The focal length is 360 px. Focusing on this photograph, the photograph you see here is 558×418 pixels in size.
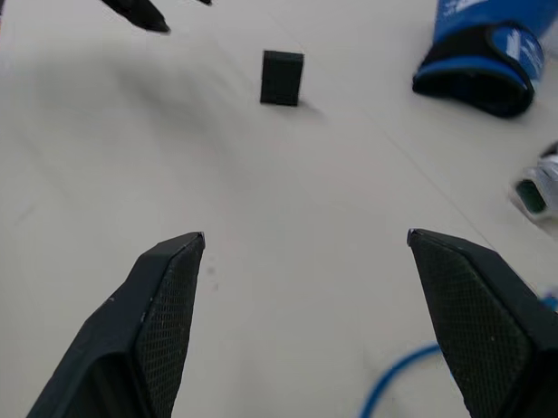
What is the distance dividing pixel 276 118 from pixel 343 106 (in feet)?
0.27

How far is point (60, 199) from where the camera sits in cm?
26.3

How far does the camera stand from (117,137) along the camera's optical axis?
12.42 inches

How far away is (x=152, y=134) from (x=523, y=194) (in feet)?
1.08

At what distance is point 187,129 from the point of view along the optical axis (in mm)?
333

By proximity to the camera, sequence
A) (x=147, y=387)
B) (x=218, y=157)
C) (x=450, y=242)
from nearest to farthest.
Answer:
1. (x=147, y=387)
2. (x=450, y=242)
3. (x=218, y=157)

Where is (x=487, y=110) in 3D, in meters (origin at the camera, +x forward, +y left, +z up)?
(0.419, -0.244, 0.115)

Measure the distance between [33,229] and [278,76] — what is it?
0.25 metres

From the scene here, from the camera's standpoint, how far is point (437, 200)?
310 millimetres

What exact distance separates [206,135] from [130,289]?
0.918 feet

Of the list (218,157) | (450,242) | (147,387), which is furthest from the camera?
(218,157)

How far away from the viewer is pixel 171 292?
2.86 inches

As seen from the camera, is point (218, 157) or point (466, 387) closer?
point (466, 387)

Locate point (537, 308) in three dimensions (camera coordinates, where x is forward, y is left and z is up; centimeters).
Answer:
(6.2, -4.5, -1.7)

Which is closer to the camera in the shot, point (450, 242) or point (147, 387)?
point (147, 387)

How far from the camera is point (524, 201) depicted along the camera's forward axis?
0.31m

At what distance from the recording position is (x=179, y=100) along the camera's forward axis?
36.0 centimetres

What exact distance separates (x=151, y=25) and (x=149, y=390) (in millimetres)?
355

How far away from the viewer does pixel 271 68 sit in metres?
0.35

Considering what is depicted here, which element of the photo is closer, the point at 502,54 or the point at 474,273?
the point at 474,273

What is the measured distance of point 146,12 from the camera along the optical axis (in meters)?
0.32

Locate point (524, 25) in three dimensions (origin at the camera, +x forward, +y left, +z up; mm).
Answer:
(411, -281, 210)
